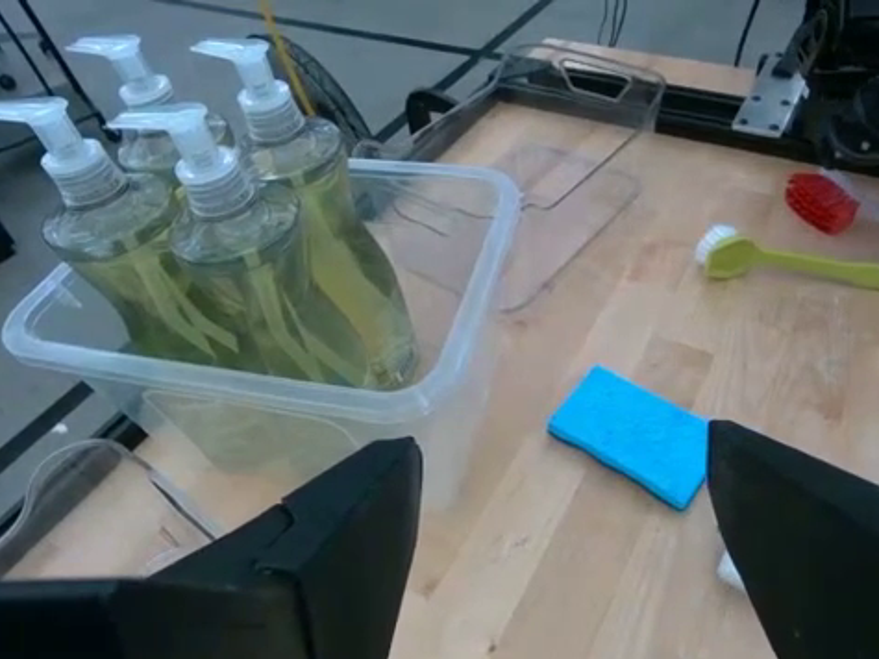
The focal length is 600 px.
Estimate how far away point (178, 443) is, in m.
0.44
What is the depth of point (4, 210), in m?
2.22
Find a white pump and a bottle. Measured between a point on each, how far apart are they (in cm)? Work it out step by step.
White pump: at (272, 117), depth ~ 29.8 cm
Bottle: at (235, 241), depth ~ 26.5 cm
Gap in the image plane ~ 6.7 cm
Depth gap = 29.8 - 26.5 = 3.3 cm
Total distance = sqrt(gap in the image plane**2 + depth gap**2) = sqrt(6.7**2 + 3.3**2) = 7.5 cm
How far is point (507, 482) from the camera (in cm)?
39.7
